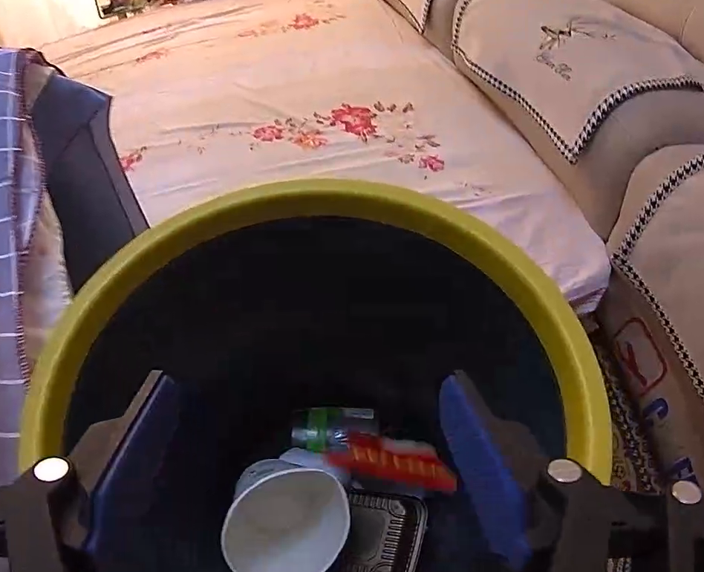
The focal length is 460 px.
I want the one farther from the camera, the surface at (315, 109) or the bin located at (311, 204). surface at (315, 109)
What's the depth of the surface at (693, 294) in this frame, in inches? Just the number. 21
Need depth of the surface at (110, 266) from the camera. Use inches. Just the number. 7
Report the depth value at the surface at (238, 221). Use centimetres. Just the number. 21
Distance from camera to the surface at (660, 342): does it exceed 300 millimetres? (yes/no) Yes.
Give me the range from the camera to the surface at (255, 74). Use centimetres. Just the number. 120
